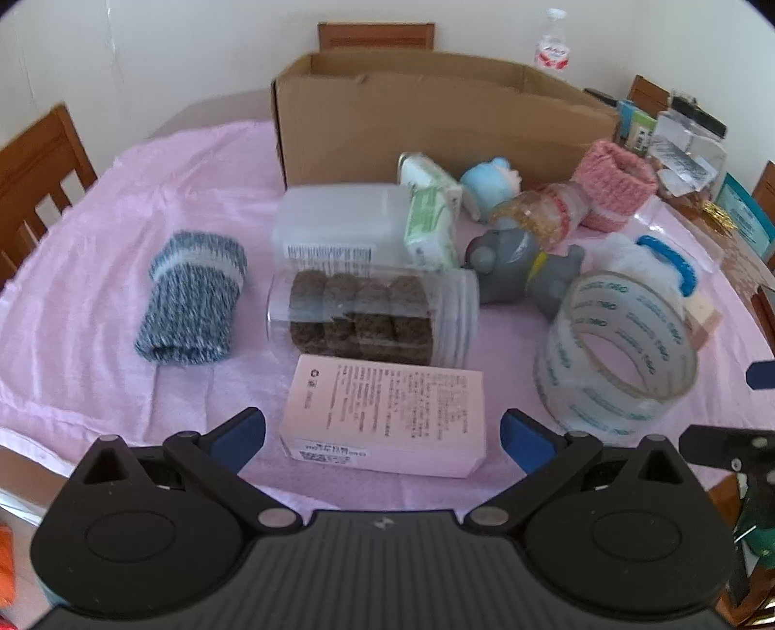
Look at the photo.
By my estimate, the grey toy seen at (504, 257) is 18.7 cm from the camera.
From the image, the width of the pink box seen at (356, 414) is estimated at 4.4 cm.
Measured along its longest side, the pink box seen at (356, 414) is about 7.6 cm.
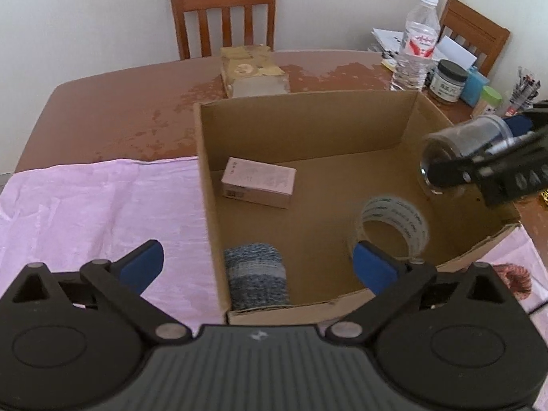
By my estimate, the pink cloth seen at (65, 217) is 30.4 cm from the camera.
From the image, the width of the cardboard box seen at (247, 180) is estimated at 4.6 cm.
Measured along its longest side, the cardboard box seen at (247, 180) is about 7.7 cm.
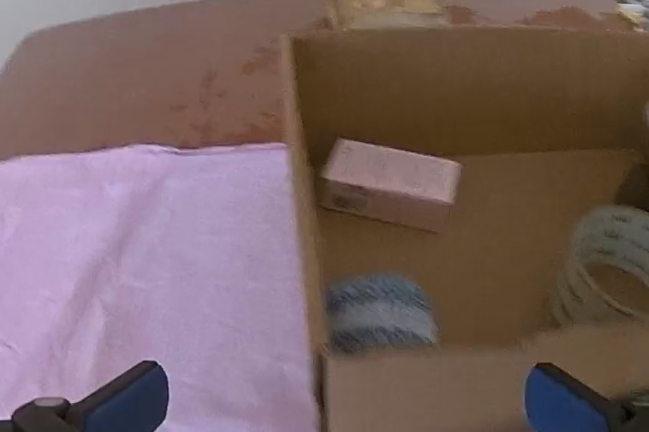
By my estimate, the cardboard box seen at (384, 184) is 32.6 cm from the camera.
